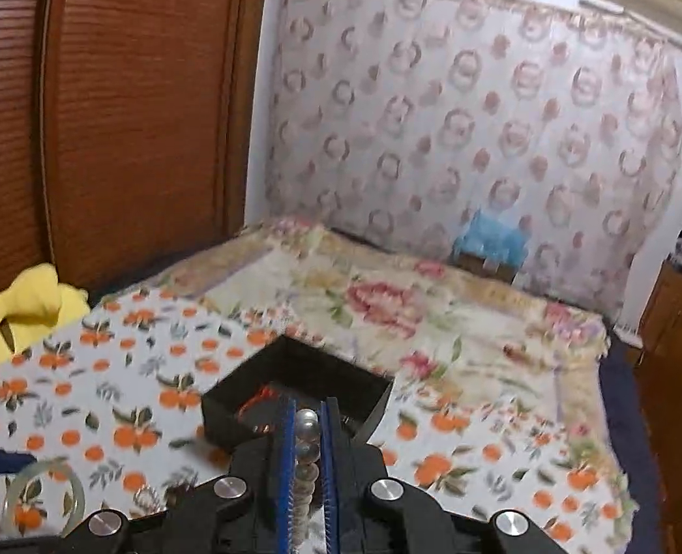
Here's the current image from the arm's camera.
how about the point at [398, 182], is it farther than 3 meters from the camera
No
How far into the scene is the point at [578, 194], counting from the camera?
1.780 meters
Distance of the point at [304, 60] from the lens?
2.075 meters
What's the as-the-crow-flies distance from the point at [578, 194] to the point at [308, 328]?
1.619 meters
Give the 3D distance separating the point at [304, 60] and the point at [454, 405].
2.023 meters
